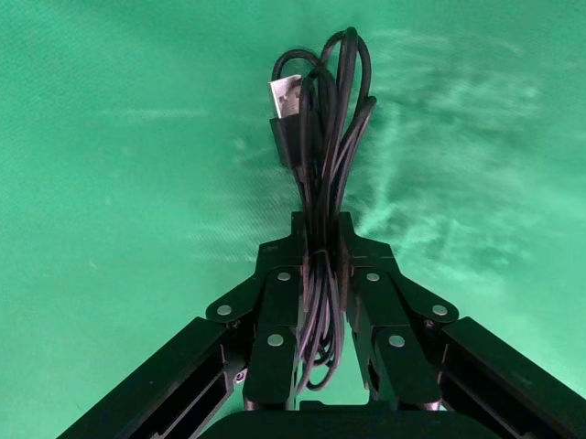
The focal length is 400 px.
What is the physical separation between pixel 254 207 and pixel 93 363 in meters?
0.117

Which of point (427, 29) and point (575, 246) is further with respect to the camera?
point (575, 246)

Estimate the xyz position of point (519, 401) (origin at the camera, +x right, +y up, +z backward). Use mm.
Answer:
(43, -35, -75)

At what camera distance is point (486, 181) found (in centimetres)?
16.5

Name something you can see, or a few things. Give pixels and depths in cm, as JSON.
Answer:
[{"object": "small USB-type connector", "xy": [285, 96], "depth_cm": 15.0}]

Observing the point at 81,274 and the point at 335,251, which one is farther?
the point at 81,274

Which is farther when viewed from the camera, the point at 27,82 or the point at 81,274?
the point at 81,274

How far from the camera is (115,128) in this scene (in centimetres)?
15.7

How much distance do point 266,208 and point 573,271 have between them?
0.144 meters

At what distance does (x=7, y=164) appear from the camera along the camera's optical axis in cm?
16.2

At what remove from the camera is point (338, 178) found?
141 millimetres

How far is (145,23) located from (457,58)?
11.5 cm

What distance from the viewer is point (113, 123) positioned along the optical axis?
156 mm

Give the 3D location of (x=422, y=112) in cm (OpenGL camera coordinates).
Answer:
(5.1, 4.2, -15.5)

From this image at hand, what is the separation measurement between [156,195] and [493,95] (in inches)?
5.53

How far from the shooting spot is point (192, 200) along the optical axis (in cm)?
16.8

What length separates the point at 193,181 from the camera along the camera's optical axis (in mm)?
165

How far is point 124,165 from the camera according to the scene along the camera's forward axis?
0.532 feet
